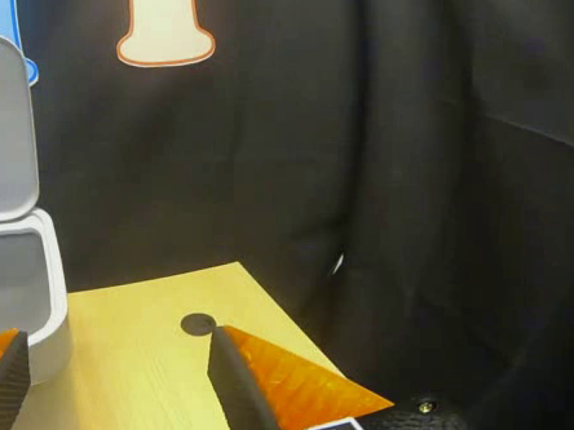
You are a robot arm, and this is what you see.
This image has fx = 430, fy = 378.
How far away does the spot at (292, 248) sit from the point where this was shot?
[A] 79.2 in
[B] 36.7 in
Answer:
[B] 36.7 in
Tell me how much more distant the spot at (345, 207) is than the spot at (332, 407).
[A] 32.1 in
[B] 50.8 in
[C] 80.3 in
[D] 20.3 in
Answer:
[A] 32.1 in
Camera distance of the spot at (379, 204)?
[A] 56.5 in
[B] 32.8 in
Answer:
[B] 32.8 in
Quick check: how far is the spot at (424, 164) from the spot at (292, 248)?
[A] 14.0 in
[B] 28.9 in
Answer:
[A] 14.0 in
